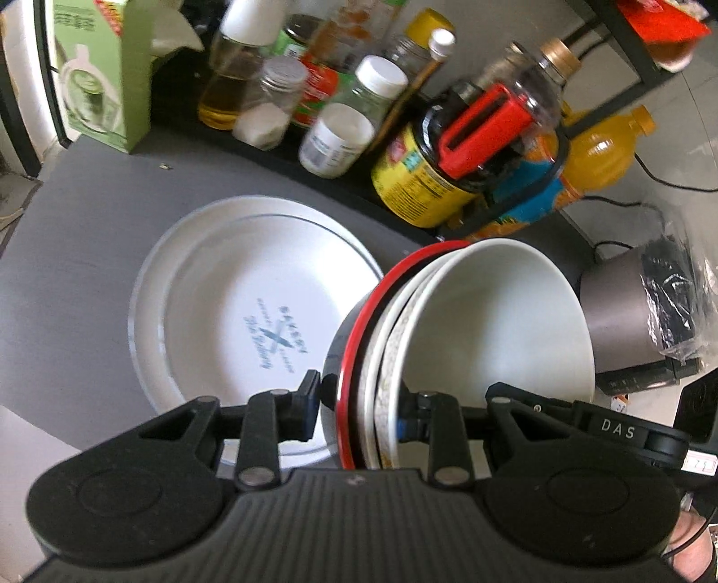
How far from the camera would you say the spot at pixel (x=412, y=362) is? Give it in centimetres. 19.7 cm
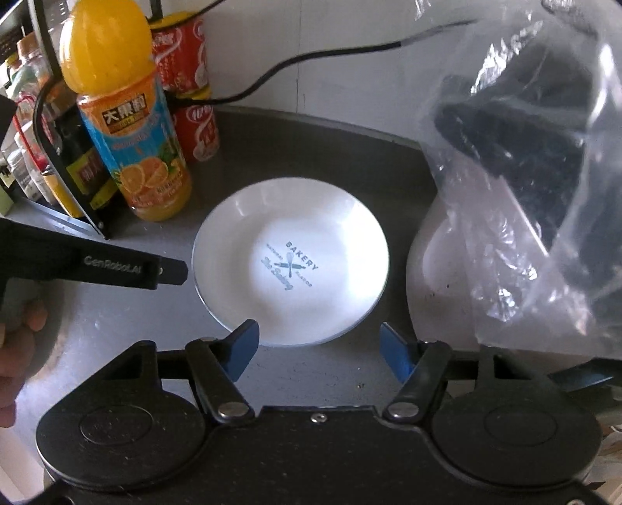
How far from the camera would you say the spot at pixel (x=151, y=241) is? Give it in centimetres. 28.9 cm
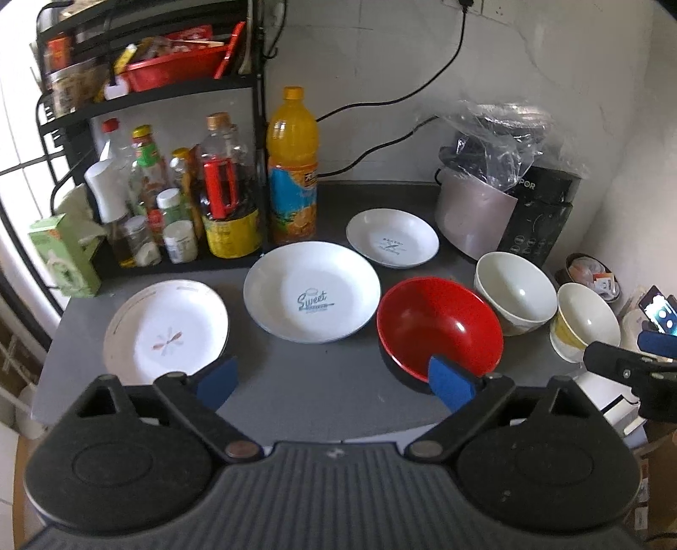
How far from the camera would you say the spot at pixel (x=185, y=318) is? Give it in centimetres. 44.2 cm
